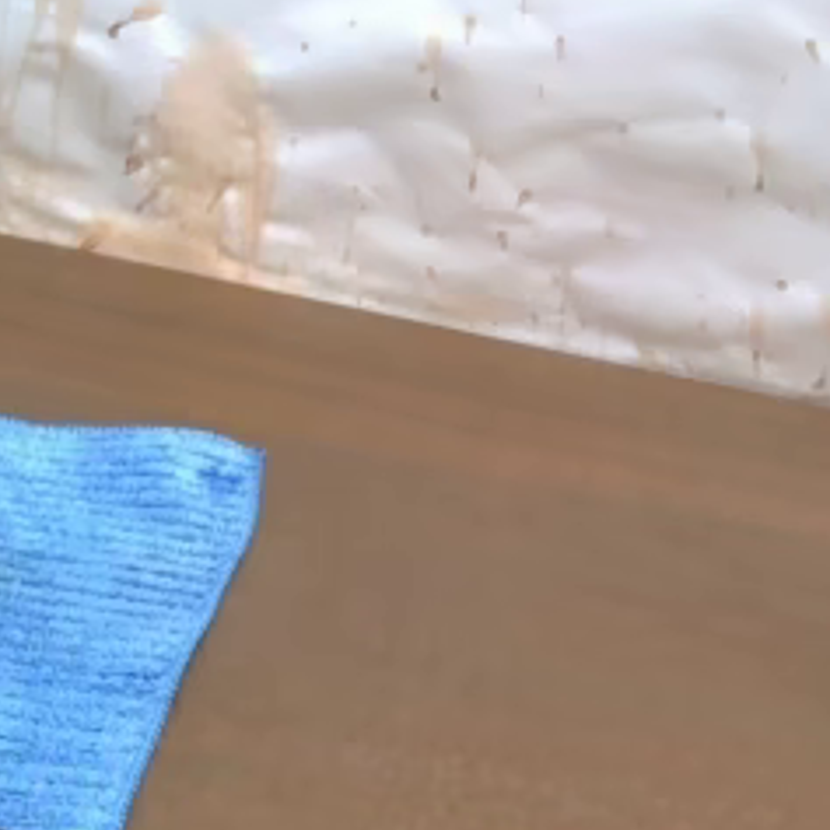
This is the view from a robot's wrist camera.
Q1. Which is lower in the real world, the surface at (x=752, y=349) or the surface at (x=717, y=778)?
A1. The surface at (x=717, y=778) is lower.

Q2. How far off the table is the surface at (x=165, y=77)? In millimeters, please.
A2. Its height is 92 mm.

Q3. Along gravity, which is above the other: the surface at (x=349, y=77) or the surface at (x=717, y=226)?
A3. It's the surface at (x=349, y=77).

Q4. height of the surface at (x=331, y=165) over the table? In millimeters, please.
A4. It's 68 mm up.

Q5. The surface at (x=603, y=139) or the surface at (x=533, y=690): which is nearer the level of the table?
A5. The surface at (x=533, y=690) is lower.

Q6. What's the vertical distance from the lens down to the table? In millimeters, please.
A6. The camera is at 242 mm.

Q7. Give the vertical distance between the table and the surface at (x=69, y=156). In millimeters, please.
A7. Its height is 43 mm.

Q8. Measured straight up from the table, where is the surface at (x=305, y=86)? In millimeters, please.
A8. Its height is 103 mm.

